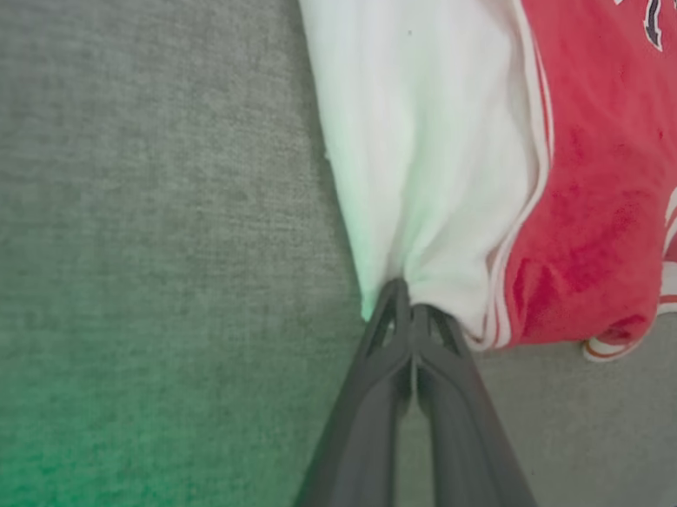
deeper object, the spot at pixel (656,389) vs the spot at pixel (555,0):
The spot at pixel (656,389).
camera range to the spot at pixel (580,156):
129 mm.
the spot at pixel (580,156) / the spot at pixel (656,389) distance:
119 mm.
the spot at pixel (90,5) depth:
90 mm.
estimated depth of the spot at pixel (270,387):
102 mm.
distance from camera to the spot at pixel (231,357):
99 mm.
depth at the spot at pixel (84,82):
90 mm.
